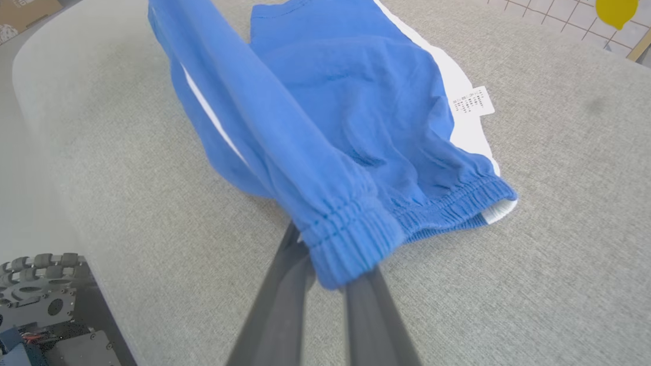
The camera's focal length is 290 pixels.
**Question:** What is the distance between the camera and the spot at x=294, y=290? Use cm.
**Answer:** 6.9 cm.

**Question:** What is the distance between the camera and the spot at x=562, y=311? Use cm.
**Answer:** 16.7 cm.

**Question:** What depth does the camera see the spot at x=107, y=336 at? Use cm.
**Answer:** 40.8 cm.

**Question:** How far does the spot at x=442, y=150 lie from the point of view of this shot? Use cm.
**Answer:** 18.7 cm.

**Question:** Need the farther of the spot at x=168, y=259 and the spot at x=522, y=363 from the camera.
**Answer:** The spot at x=168, y=259.

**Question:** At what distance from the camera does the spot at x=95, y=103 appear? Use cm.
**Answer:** 31.3 cm.

